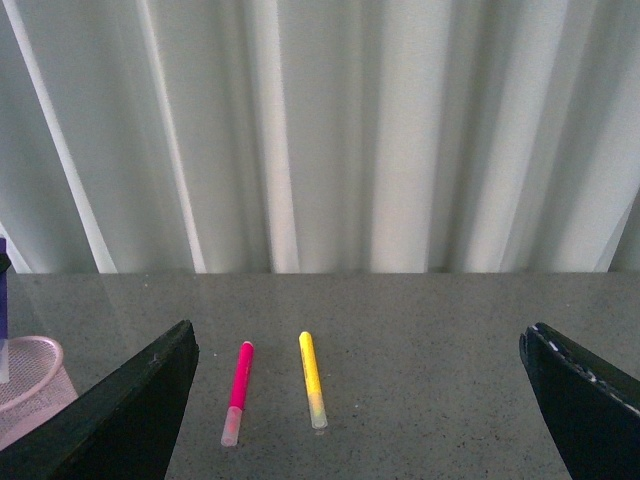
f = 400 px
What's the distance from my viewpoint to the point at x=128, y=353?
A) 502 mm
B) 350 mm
A) 502 mm
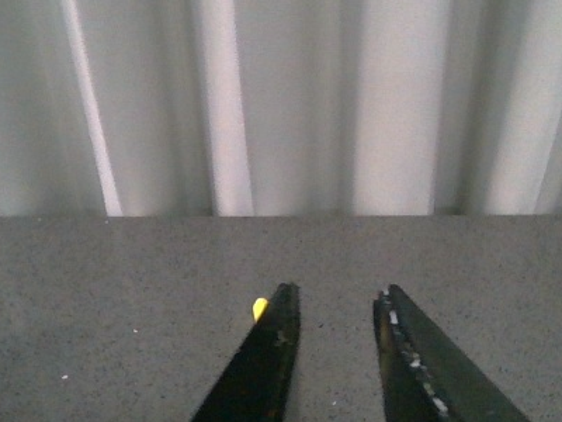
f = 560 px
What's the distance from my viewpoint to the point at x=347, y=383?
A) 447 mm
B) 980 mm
A) 447 mm
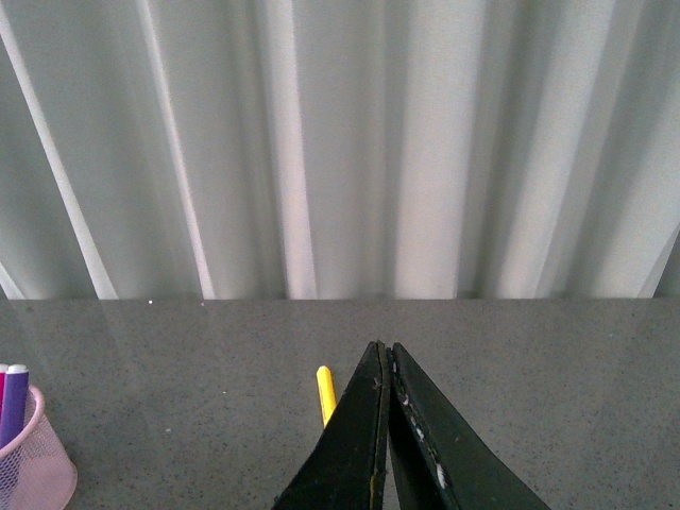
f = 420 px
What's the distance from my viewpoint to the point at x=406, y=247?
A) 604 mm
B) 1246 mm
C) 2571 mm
A) 604 mm
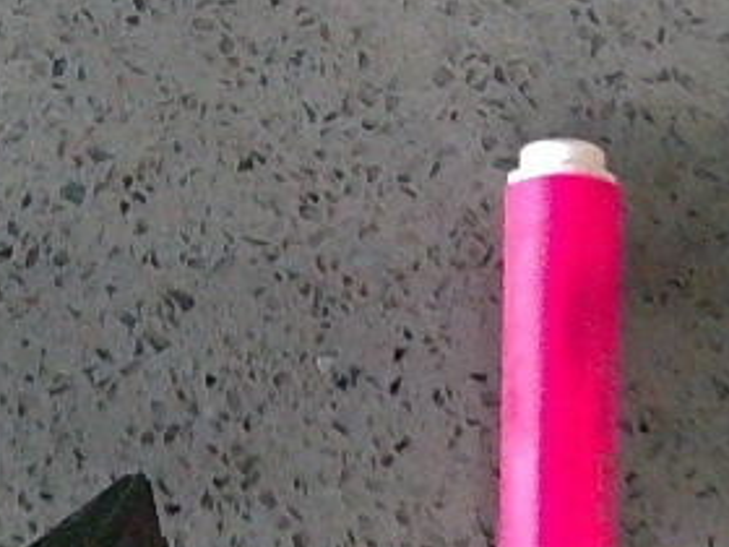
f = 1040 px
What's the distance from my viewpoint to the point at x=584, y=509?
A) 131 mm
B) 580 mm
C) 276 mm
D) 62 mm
A) 131 mm
